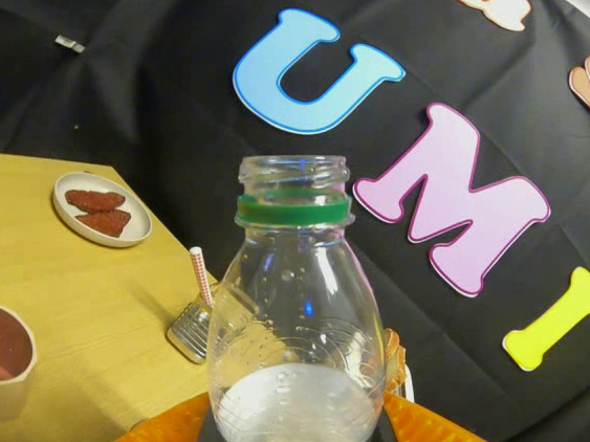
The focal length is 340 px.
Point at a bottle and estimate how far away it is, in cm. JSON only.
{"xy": [297, 334], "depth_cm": 9.3}
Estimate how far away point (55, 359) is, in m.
0.300
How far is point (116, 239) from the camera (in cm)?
55.6
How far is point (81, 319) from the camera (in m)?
0.384
